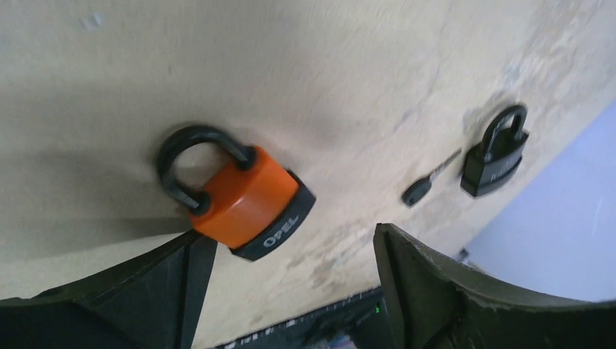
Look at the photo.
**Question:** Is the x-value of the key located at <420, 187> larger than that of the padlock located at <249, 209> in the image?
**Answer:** yes

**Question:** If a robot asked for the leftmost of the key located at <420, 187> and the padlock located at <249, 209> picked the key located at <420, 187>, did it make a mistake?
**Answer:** yes

